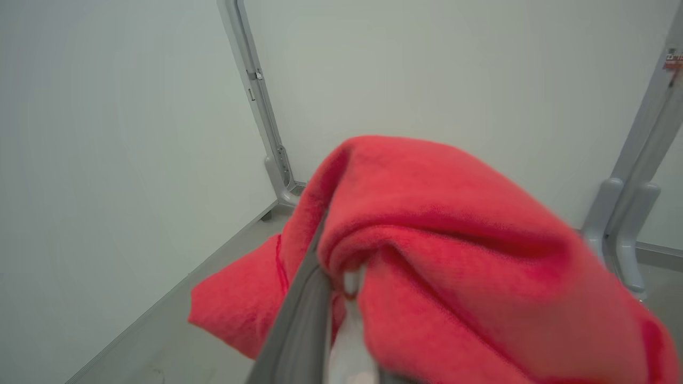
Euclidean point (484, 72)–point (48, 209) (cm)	90.7
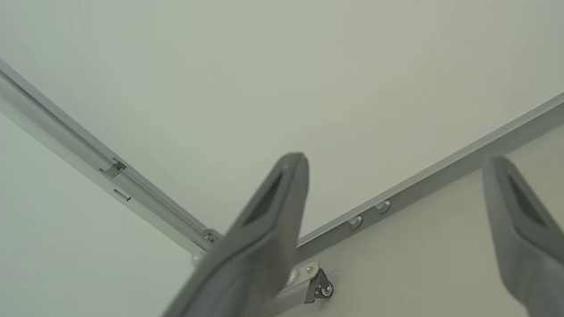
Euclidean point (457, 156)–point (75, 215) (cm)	74.0
